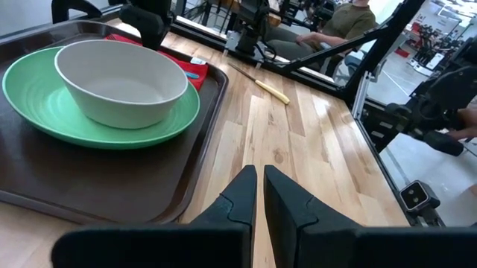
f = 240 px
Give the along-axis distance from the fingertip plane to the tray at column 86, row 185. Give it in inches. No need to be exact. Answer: To be level with the tray at column 86, row 185, the gripper must still advance 5 in.
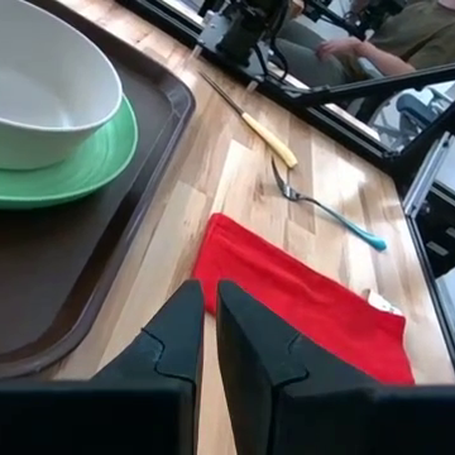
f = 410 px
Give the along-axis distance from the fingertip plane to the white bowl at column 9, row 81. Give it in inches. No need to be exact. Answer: To be level with the white bowl at column 9, row 81, the gripper must still advance 11 in.
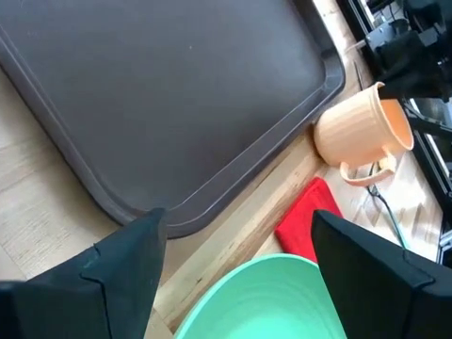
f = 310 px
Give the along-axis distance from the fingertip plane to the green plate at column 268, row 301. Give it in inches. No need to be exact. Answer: To be level with the green plate at column 268, row 301, the gripper must still advance 5 in.
